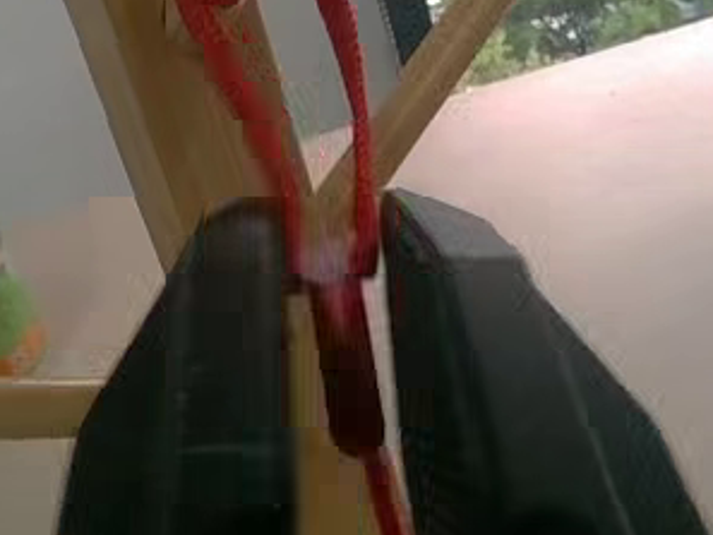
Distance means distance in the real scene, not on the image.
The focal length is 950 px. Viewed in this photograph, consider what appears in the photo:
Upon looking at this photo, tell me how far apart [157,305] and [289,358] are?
0.040 ft

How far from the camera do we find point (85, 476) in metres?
0.07

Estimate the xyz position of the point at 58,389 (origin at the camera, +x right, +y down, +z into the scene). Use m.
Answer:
(-0.039, 0.016, 0.122)

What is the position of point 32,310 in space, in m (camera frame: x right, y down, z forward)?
(-0.127, 0.017, 0.365)

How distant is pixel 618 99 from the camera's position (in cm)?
47.9

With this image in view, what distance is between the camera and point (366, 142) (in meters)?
0.11

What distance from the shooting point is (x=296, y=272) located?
9.6 cm

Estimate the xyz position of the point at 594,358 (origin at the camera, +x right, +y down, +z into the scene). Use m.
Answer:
(0.018, 0.007, 0.076)

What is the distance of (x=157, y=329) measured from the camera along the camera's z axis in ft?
0.24

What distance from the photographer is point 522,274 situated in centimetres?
8.2

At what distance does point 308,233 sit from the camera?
0.10 metres

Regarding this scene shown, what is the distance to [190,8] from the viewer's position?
0.355 feet

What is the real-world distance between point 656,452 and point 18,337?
1.043 ft

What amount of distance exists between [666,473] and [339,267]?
0.04m

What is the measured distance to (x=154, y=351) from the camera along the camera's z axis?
0.238 feet
